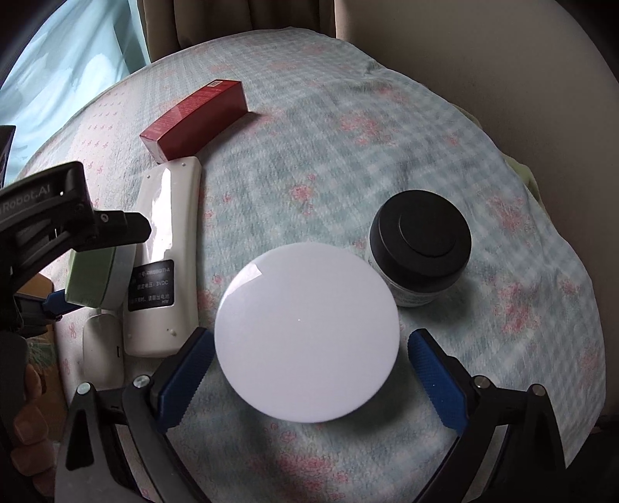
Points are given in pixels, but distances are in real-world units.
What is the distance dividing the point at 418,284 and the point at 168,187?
0.18 meters

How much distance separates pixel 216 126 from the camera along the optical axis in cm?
18.5

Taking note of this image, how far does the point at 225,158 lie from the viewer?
0.18 m

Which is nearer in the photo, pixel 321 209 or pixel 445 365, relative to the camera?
pixel 445 365

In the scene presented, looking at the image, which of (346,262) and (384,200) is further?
(384,200)

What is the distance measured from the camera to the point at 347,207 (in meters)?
0.15

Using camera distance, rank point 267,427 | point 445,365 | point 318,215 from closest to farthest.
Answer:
point 445,365 → point 267,427 → point 318,215

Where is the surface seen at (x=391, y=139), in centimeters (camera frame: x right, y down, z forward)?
(7.2, -10.7, 18.2)

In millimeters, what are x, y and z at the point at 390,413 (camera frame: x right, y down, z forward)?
(44, 83, 105)

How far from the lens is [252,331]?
83mm

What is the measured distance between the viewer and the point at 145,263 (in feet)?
0.41

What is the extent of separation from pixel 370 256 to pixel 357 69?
0.30 m

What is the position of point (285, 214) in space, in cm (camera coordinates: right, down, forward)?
(-1.5, -3.0, 15.3)

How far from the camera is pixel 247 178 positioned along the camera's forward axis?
165 millimetres

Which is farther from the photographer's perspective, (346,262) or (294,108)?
(294,108)

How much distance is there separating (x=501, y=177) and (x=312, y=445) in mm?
264

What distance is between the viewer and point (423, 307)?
0.416ft

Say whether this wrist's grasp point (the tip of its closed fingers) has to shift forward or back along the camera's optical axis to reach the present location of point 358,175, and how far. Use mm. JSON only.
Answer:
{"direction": "forward", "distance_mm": 35}

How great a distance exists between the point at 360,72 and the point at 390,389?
35.3cm

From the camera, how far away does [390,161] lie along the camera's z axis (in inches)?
6.71

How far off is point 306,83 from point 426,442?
0.35 meters

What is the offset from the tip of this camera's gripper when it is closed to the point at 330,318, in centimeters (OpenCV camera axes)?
(0.7, -1.6, -4.6)

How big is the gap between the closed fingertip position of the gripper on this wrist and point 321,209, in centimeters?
7.5

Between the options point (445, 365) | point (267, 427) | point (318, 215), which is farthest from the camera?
point (318, 215)

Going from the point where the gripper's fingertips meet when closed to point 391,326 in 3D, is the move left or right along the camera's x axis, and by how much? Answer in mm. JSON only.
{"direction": "right", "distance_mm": 29}

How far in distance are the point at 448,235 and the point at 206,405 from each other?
15.6 centimetres

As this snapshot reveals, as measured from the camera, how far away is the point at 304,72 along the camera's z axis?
24.4 cm
